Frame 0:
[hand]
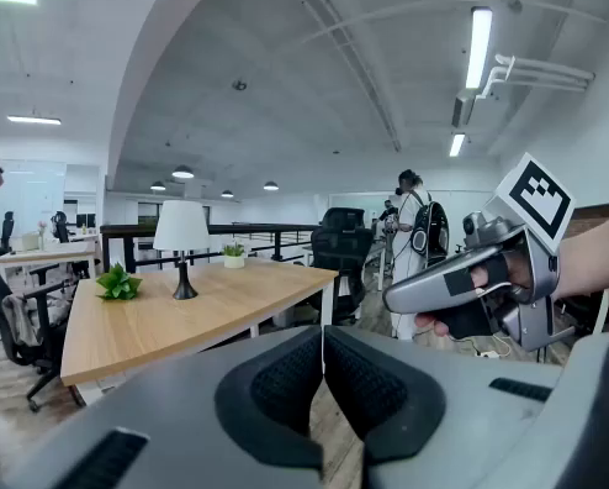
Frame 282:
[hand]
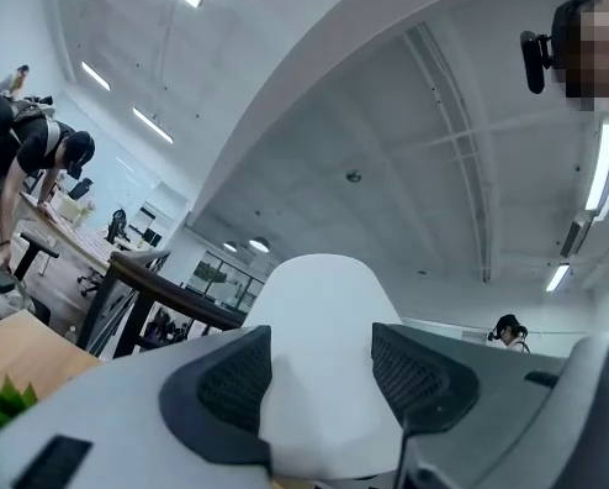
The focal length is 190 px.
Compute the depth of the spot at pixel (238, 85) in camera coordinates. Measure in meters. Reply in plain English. The range from the camera to the spot at pixel (238, 85) is 2.56 m.
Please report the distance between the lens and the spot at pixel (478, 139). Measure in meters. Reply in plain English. Relative to the camera, the spot at pixel (478, 139) sits at a depth of 1.51 m.
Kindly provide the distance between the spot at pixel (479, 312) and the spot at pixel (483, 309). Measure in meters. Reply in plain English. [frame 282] Measured point to point, the spot at pixel (479, 312) and the spot at pixel (483, 309) are 0.12 m apart.
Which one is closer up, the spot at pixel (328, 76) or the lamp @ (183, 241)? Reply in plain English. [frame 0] Looking at the spot at pixel (328, 76) and the lamp @ (183, 241), what sits nearer the lens is the lamp @ (183, 241).
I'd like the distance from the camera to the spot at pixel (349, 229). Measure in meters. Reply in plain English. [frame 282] The z-distance from the camera to the spot at pixel (349, 229) is 4.86 m.
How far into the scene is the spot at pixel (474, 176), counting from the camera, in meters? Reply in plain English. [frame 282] Along the camera's viewing axis, the spot at pixel (474, 176) is 1.94 m out.
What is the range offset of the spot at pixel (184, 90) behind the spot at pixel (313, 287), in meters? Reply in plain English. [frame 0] With the spot at pixel (313, 287) set to zero depth, the spot at pixel (184, 90) sits at 1.80 m.
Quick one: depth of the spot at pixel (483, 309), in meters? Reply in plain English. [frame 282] As far as I can tell, the spot at pixel (483, 309) is 3.73 m from the camera.
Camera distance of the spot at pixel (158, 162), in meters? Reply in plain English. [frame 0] The photo places the spot at pixel (158, 162) at a depth of 5.80 m.
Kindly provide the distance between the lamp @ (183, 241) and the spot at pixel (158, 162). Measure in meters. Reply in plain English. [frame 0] The segment joining the lamp @ (183, 241) and the spot at pixel (158, 162) has a length of 7.87 m.
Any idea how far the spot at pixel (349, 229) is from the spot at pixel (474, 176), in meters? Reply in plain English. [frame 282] From the spot at pixel (349, 229) to the spot at pixel (474, 176) it is 3.20 m.
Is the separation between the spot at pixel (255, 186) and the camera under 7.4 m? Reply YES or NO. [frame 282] YES
